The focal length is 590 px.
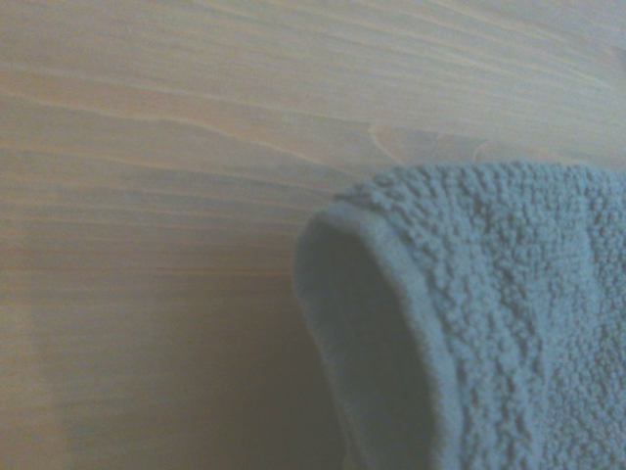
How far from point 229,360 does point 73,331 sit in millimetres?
33

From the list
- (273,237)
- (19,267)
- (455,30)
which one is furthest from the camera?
(455,30)

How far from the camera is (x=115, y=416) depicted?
0.115 m

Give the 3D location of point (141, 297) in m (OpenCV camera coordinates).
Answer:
(-0.034, 0.011, 0.121)

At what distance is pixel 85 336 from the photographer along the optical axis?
0.114 m

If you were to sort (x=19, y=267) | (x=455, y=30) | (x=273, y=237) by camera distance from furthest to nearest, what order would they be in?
(x=455, y=30) > (x=273, y=237) > (x=19, y=267)

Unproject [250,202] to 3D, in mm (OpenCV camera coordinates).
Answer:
(-14, -9, 138)

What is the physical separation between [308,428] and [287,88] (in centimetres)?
8.2

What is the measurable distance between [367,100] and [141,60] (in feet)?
0.202

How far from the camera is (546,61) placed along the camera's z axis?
0.209 metres

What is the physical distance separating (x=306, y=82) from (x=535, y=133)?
0.090m

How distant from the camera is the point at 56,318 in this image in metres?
0.112

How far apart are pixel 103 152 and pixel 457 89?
11.0 centimetres

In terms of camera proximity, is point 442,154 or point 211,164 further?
point 442,154

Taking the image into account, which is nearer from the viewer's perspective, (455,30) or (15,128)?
(15,128)

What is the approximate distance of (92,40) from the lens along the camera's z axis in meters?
0.123

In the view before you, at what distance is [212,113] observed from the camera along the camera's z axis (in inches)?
5.34

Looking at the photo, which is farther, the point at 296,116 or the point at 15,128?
the point at 296,116

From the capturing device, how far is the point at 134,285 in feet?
0.396

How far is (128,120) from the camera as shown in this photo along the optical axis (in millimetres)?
125

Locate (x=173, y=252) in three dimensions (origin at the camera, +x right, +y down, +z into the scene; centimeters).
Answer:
(-2.9, 0.2, 12.6)

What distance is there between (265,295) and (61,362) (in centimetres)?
4.5

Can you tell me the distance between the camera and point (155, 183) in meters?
0.126
